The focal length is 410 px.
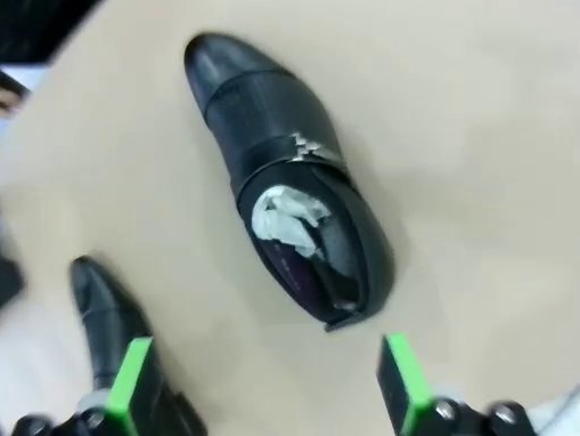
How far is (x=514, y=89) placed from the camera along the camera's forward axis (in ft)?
0.937

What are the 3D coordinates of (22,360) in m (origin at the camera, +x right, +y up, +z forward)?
(-0.455, -0.242, 0.572)

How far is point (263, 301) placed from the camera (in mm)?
392

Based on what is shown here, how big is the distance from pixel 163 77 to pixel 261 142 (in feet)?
0.554

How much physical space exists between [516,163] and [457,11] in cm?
13.1

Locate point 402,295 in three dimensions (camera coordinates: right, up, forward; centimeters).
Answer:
(9.9, -6.6, 34.7)

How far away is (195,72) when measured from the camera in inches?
13.24

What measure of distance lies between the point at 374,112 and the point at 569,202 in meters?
0.181

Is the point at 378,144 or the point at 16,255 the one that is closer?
the point at 378,144

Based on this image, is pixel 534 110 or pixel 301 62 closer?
pixel 534 110

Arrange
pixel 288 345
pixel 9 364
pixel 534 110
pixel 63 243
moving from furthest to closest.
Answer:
pixel 9 364, pixel 63 243, pixel 288 345, pixel 534 110

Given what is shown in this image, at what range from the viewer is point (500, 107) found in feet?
0.960

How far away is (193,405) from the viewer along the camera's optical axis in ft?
1.479

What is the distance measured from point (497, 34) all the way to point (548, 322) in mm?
245

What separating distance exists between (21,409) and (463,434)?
0.834m

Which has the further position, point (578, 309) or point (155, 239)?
point (155, 239)

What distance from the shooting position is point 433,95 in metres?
0.309

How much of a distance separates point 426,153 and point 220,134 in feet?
0.545

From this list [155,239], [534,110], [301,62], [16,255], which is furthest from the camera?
[16,255]

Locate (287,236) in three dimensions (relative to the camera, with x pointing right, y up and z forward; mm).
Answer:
(-1, -13, 277)

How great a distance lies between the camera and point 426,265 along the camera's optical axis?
1.100 feet

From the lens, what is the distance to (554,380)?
30.9cm

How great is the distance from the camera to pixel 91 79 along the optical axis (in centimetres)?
41.5
